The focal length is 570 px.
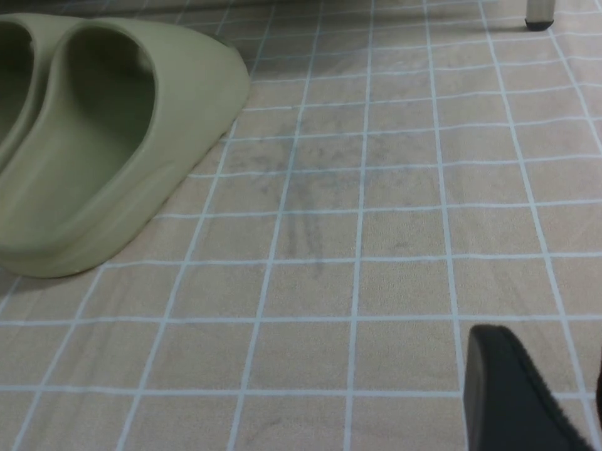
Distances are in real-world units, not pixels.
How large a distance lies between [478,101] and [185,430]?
0.317 metres

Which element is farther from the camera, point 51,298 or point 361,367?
point 51,298

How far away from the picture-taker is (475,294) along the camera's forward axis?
0.299 meters

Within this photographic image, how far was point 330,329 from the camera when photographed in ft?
0.980

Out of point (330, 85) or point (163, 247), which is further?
point (330, 85)

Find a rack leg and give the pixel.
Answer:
(538, 14)

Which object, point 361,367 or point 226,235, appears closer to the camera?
point 361,367

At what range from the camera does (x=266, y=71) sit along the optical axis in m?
0.531

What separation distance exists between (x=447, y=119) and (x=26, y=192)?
29.9 centimetres

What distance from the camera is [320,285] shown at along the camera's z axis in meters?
0.322

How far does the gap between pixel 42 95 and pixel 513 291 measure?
34.6 cm

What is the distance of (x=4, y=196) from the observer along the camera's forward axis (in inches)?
14.95

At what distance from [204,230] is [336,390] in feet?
0.507

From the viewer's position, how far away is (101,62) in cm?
44.2

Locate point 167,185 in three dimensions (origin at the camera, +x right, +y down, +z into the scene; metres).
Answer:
(-0.091, -0.027, 0.395)

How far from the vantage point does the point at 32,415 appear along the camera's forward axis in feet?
0.971

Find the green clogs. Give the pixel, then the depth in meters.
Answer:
(71, 138), 0.420 meters

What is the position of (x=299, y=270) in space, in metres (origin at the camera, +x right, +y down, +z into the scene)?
(-0.001, 0.027, 0.335)

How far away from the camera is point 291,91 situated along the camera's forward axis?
19.47 inches
